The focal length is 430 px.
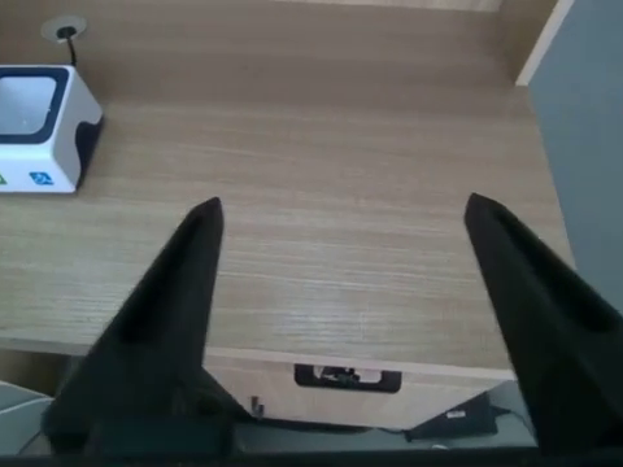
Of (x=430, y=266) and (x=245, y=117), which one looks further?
(x=245, y=117)

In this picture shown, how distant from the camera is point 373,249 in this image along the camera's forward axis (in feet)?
1.31

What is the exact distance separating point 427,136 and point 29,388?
39.23 inches

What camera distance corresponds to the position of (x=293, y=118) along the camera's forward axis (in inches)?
18.93

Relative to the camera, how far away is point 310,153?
0.46 m

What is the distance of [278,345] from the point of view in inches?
13.86

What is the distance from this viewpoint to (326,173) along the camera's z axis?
17.45 inches

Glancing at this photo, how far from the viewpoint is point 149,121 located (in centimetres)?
47.6

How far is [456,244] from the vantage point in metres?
0.40

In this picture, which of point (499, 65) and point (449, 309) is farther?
point (499, 65)

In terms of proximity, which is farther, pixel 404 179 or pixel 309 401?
pixel 309 401

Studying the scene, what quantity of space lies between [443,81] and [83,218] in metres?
0.43

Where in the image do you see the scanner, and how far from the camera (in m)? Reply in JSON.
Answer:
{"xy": [18, 110], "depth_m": 0.396}

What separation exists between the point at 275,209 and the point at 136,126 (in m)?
0.19

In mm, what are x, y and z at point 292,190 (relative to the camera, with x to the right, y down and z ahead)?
(-19, -44, 431)

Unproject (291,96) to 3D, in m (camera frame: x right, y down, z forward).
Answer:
(-0.024, -0.162, 0.499)

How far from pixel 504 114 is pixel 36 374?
1075mm

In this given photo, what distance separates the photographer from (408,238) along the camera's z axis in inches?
15.98
